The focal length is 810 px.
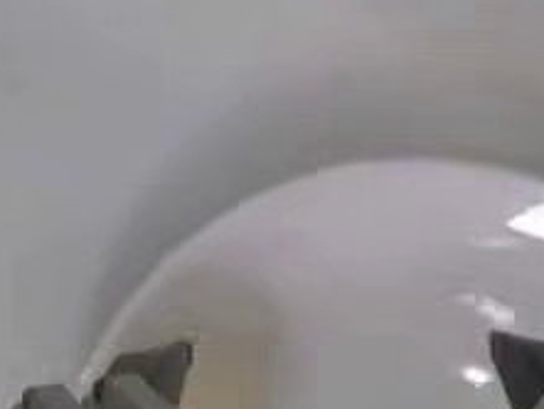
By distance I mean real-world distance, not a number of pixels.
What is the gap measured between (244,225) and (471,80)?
125 mm

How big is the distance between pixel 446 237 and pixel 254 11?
0.453 ft

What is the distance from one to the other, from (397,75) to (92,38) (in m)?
0.145

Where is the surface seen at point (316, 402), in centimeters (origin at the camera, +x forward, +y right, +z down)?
(36.9, 2.1, 8.9)

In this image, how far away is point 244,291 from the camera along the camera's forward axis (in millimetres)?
362

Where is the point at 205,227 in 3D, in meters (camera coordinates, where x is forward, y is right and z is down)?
(0.380, -0.030, 0.011)

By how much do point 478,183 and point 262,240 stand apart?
0.318 ft

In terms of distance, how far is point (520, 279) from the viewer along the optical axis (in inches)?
13.92

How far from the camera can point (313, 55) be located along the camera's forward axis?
378 millimetres

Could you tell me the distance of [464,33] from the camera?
0.373 meters

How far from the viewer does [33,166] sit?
1.275ft

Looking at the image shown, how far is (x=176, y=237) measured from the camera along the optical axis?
1.253 feet

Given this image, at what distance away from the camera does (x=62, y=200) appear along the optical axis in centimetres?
38.7

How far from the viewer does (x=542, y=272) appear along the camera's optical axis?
1.151ft

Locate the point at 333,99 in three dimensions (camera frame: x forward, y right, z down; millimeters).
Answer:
(377, 29, -49)

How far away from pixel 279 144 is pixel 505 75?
0.110 m

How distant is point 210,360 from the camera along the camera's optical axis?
36.4 cm

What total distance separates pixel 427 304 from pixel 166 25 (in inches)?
6.96
